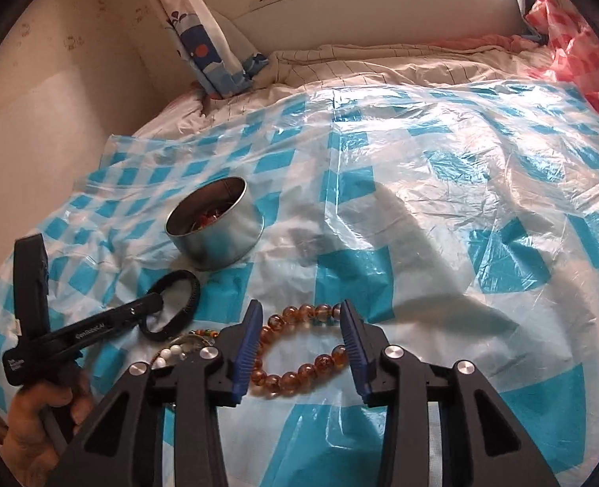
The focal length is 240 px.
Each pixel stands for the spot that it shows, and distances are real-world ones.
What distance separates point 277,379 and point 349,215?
136 millimetres

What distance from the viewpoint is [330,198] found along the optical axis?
0.221 metres

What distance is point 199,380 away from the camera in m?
0.061

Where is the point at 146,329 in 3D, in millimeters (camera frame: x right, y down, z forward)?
(-148, 82, 191)

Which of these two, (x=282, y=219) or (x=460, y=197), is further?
(x=282, y=219)

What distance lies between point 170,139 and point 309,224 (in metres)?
0.666

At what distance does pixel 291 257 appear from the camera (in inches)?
7.69

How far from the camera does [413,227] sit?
15.5cm

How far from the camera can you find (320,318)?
0.501 feet

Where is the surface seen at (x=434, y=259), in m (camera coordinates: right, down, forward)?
(0.083, 0.009, 0.133)

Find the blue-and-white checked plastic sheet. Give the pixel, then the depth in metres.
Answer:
(439,220), 0.149 metres

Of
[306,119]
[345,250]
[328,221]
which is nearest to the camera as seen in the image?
[345,250]

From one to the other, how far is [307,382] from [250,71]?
104.8cm

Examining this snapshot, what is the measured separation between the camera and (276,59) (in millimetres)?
788

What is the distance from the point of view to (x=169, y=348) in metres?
0.165

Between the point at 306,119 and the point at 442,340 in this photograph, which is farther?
the point at 306,119

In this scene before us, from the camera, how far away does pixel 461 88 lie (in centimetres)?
37.9

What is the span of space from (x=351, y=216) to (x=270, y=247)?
7.4 cm

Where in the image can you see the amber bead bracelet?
(300, 348)
